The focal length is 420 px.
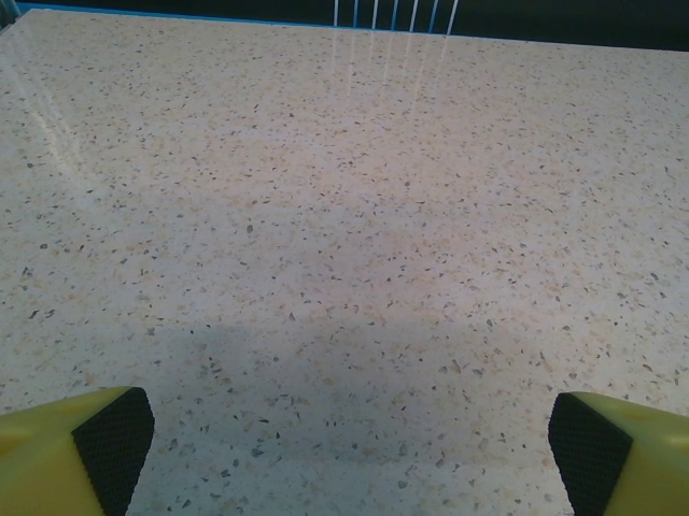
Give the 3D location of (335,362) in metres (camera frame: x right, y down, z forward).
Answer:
(-0.004, 0.044, 0.176)

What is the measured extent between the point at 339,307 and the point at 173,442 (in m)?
0.085

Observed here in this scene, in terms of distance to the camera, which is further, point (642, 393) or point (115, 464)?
point (642, 393)

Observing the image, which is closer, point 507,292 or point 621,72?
point 507,292

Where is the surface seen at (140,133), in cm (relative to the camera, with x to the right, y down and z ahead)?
(-12.8, -7.8, 26.2)

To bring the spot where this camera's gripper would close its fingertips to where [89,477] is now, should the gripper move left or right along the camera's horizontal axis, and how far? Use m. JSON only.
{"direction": "left", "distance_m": 0.046}

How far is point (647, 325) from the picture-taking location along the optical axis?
0.642 ft

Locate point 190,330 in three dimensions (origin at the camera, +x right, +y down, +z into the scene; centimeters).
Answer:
(-6.7, 3.2, 18.0)

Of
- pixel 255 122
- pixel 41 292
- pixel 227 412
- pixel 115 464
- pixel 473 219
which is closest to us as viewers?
pixel 115 464

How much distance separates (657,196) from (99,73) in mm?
387

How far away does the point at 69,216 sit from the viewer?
0.709 ft

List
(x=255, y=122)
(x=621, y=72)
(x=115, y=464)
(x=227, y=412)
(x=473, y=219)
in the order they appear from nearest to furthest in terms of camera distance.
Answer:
(x=115, y=464), (x=227, y=412), (x=473, y=219), (x=255, y=122), (x=621, y=72)

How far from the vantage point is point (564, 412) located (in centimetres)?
8.8

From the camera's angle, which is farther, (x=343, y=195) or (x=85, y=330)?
(x=343, y=195)

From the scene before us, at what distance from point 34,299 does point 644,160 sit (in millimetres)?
361

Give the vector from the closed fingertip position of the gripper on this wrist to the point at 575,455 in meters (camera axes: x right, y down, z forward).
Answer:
(0.045, 0.006, -0.009)

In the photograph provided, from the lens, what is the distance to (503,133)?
28.7 cm

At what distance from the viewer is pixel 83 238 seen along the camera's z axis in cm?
20.7

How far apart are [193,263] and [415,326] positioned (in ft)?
0.357

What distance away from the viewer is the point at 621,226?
23.7 centimetres

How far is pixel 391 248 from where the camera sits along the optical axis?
0.706 feet

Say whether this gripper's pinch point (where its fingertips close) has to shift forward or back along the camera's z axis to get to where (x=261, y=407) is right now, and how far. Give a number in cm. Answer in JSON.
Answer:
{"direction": "forward", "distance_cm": 6.9}

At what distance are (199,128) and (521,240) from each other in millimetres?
207

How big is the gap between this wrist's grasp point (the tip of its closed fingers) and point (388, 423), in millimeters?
76

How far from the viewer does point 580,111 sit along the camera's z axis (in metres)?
0.312

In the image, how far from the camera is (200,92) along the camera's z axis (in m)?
0.295

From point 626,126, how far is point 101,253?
1.155 ft
